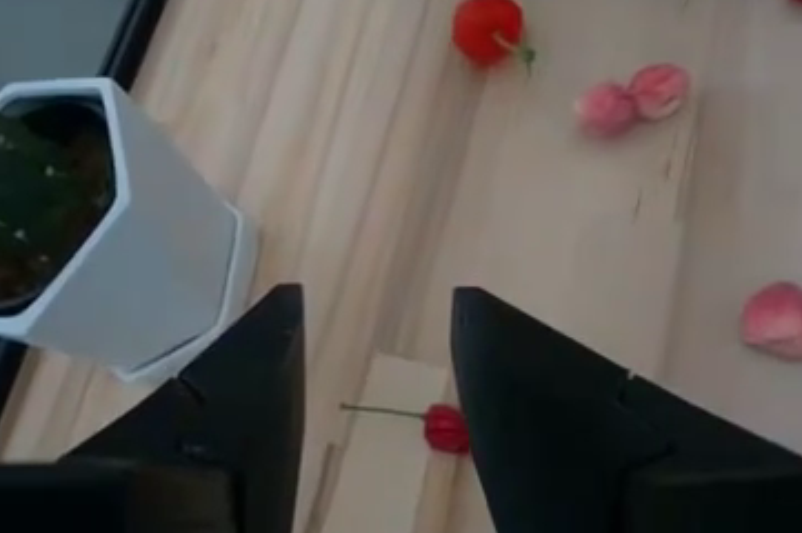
To centre the white hexagonal plastic pot seen at 138,305 in the next shot, should the wrist yaw left or right? left
Would panning the wrist camera slightly left bring the white hexagonal plastic pot seen at 138,305 nearer the image centre? yes
